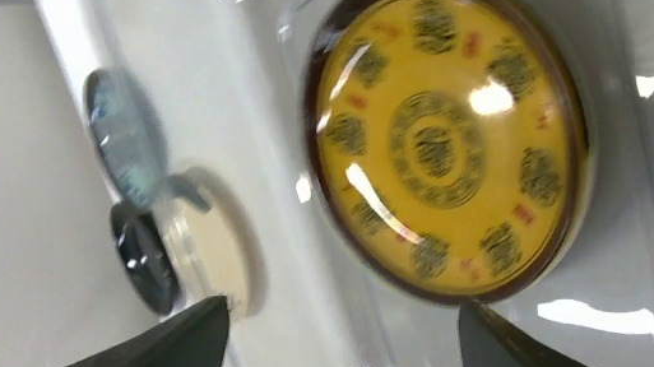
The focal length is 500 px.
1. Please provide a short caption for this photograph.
Ornate yellow plate beside smaller round items
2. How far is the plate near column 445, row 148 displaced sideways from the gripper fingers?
44 mm to the right
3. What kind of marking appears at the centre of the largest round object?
A dark circular emblem surrounded by a patterned ring is at its centre.
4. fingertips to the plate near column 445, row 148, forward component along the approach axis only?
99 mm
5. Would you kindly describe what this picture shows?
The picture shows a glossy yellow plate with a dark brown rim and decorative motifs, lying in what appears to be a clear container, with blue, black and cream items to its left and dark gripper fingers at the bottom edge.
